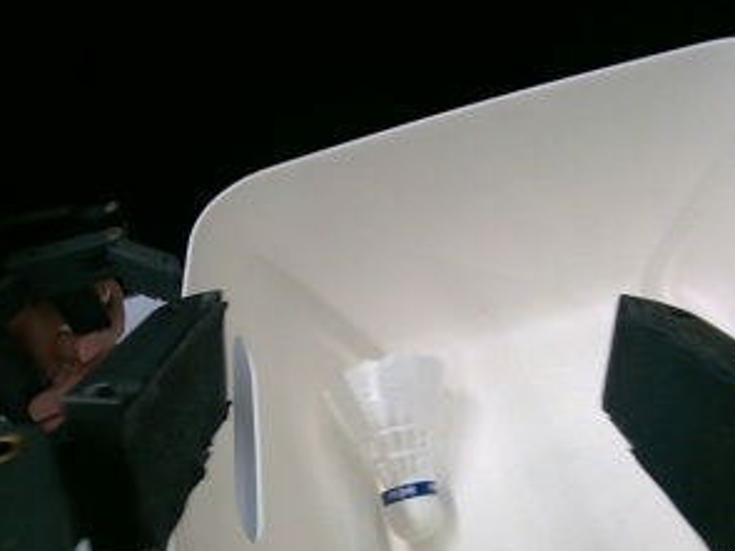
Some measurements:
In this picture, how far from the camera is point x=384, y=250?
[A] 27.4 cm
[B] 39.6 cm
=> A
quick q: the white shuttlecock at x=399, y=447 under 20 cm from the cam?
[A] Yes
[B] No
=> B
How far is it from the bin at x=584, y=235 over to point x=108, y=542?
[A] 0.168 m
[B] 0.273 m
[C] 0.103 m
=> B
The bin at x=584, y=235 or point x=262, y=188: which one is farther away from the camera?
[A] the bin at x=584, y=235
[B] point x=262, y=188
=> A
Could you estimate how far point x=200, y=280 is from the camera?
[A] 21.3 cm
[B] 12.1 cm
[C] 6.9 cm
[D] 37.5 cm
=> A
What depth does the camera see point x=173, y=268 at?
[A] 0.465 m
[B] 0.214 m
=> B
